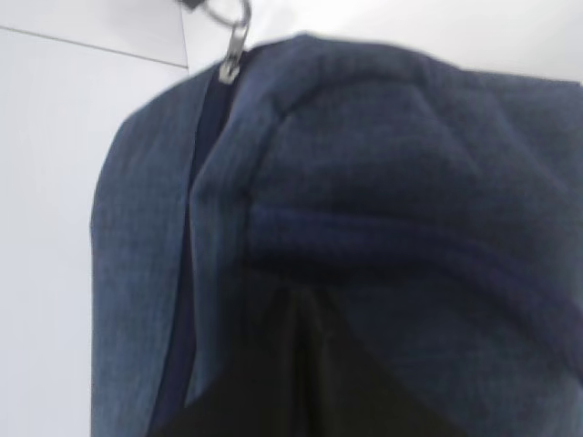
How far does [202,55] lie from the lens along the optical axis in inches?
19.43

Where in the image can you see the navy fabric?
(383, 182)

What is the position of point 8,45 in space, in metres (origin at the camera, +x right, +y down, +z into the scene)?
(-0.260, -0.146, 0.415)

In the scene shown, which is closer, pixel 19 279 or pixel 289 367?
pixel 289 367

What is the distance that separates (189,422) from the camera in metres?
0.064

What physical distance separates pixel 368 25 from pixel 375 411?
269 millimetres

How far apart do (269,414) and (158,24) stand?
530 mm

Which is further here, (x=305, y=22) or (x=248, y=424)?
(x=305, y=22)

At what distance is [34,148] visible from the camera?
412 mm

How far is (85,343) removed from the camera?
1.328ft

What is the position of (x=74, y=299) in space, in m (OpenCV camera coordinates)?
(-0.195, 0.086, 0.407)

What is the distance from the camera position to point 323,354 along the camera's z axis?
0.085 m

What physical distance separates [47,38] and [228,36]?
174 millimetres

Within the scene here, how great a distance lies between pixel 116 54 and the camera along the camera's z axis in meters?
0.482

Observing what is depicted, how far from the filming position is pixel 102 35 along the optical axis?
478 mm

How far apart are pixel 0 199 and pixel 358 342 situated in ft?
1.302

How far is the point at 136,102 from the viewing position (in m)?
0.485

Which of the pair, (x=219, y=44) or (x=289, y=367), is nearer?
(x=289, y=367)
